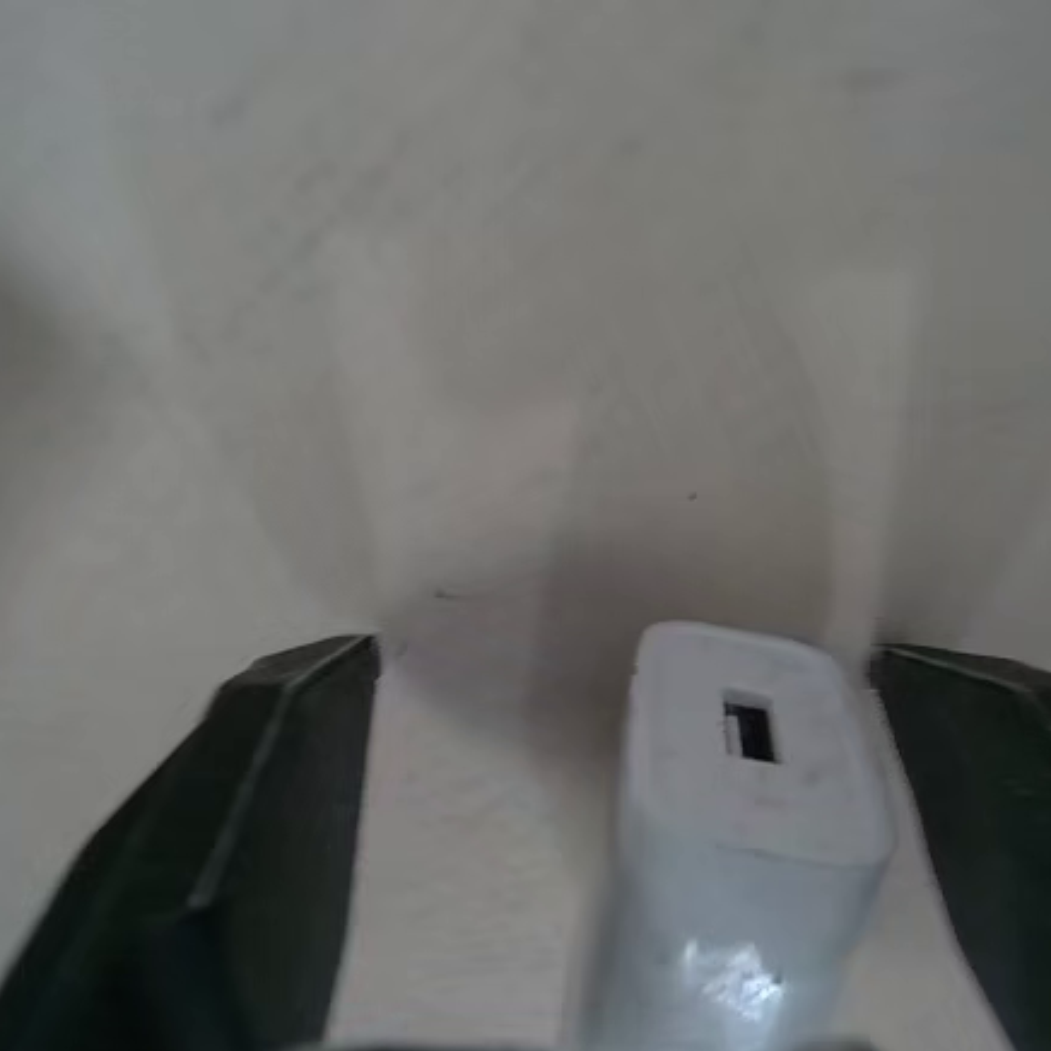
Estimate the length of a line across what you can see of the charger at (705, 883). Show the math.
Actual size ≈ 2.2 cm
Edges: (613, 869), (867, 910)
Size in the image = √((867 - 613)² + (910 - 869)²) = 257 px
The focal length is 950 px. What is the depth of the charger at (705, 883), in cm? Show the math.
Depth = focal length · actual size / size in the image = 950 · 2.2 / 257 = 8.1 cm
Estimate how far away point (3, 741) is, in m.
0.12
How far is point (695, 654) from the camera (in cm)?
9.1
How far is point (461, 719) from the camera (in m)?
0.12
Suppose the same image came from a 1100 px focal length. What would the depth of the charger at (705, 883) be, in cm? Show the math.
Depth = focal length · actual size / size in the image = 1100 · 2.2 / 257 = 9.4 cm
